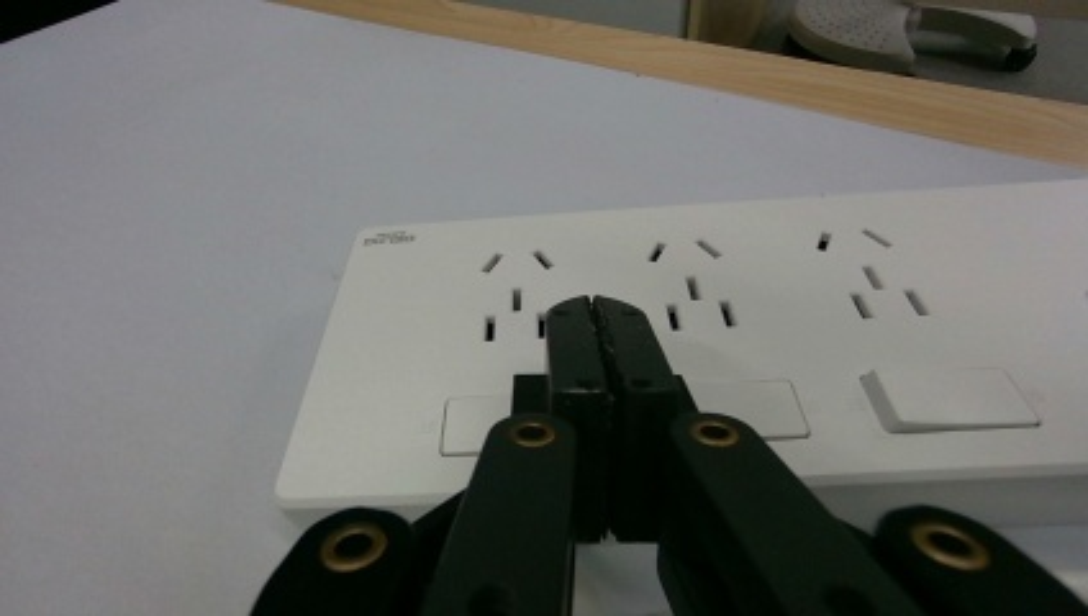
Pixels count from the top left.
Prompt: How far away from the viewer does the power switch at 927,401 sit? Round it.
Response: 11 centimetres

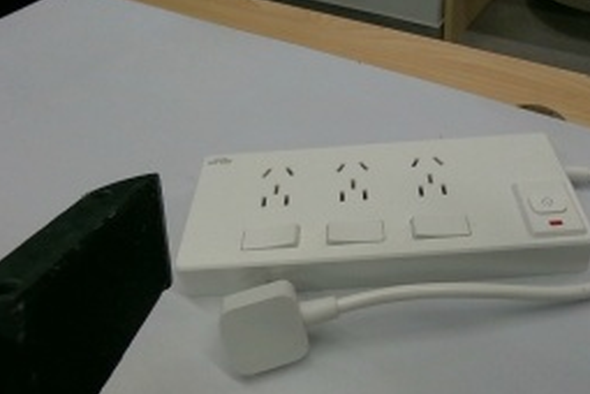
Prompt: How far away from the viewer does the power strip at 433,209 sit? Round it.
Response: 27 centimetres

